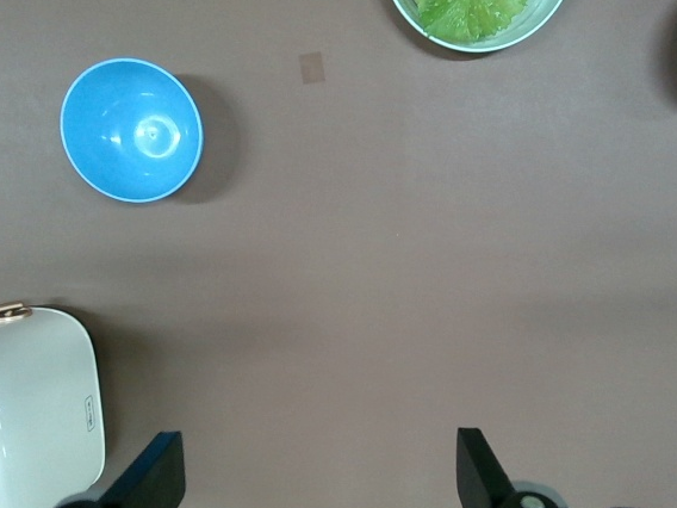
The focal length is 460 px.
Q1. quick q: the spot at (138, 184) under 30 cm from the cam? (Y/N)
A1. N

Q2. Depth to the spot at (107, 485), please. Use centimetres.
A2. 58.2 cm

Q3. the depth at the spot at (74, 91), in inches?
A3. 17.5 in

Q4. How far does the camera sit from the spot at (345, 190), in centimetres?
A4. 51.7 cm

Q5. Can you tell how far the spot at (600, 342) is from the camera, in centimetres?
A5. 55.0 cm

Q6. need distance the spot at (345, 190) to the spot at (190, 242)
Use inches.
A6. 7.3 in

